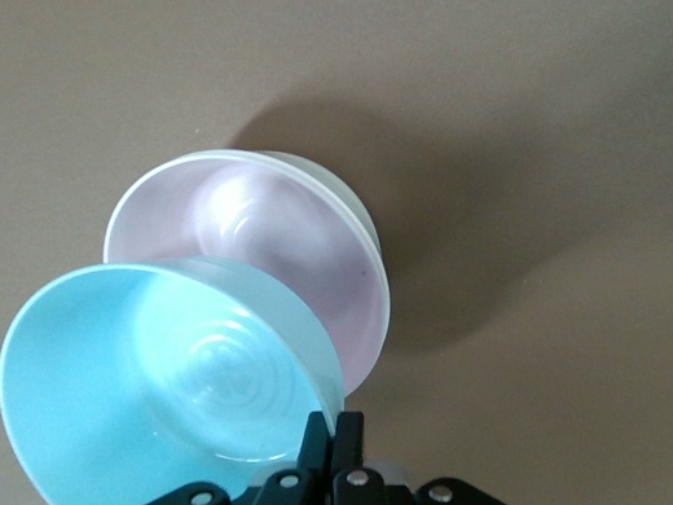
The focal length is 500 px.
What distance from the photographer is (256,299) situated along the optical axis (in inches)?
6.06

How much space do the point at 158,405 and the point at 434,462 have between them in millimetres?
146

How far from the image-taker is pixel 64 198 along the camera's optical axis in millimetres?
256

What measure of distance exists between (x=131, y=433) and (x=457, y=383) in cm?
14.6

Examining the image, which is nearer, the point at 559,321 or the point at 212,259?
the point at 212,259

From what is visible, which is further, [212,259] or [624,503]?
[624,503]

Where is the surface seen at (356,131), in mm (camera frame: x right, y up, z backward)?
(9, 50, -209)

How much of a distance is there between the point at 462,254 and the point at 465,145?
0.048 m

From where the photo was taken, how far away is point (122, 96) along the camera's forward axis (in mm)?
227

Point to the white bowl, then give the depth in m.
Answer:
[355, 211], 0.210 m

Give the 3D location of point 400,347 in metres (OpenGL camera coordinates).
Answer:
(0.031, -0.046, -0.241)

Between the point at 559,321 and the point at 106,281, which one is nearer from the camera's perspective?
the point at 106,281

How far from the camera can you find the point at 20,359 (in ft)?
0.540

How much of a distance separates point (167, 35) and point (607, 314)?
221mm

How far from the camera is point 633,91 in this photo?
176 mm

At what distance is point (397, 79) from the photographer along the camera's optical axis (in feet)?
0.646

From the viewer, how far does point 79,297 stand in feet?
0.537

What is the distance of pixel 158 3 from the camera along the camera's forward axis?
20.7 centimetres
